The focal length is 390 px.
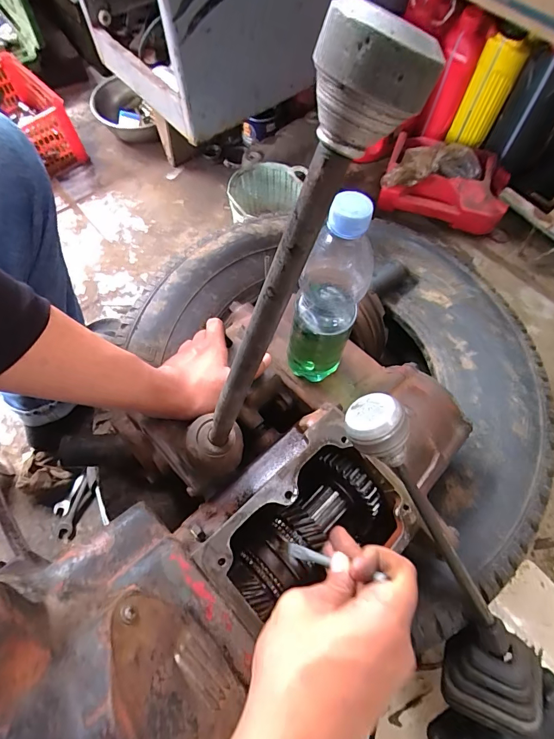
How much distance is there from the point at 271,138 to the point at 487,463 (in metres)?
0.84

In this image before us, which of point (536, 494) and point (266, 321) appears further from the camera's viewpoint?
point (536, 494)

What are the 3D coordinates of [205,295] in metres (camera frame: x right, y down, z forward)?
(-0.122, -0.127, 0.662)

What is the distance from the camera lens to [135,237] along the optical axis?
908 millimetres

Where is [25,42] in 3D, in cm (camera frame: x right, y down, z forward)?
(-63.2, -82.2, 97.3)

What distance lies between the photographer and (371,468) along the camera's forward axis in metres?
0.42

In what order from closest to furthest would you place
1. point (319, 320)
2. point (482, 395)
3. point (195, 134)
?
1. point (319, 320)
2. point (482, 395)
3. point (195, 134)

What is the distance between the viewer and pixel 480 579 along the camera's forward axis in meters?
0.45

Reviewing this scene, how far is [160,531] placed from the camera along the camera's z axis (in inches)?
14.83

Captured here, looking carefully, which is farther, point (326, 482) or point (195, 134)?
point (195, 134)

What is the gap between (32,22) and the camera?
36.54 inches

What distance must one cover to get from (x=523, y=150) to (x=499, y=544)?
75.6 centimetres

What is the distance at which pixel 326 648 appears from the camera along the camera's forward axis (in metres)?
0.21

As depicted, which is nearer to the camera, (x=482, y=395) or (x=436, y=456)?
(x=436, y=456)

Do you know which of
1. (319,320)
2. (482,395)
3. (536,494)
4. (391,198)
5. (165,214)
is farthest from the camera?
(165,214)

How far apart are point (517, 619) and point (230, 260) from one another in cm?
73.2

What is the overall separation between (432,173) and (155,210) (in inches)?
24.71

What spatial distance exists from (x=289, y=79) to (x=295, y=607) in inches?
35.60

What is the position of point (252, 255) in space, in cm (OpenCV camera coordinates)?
(-4.4, -20.4, 69.4)

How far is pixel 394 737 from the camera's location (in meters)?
0.55

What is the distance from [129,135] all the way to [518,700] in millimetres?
1278

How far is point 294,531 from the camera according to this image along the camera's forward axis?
16.12 inches

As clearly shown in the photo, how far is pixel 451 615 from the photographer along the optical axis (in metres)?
0.44
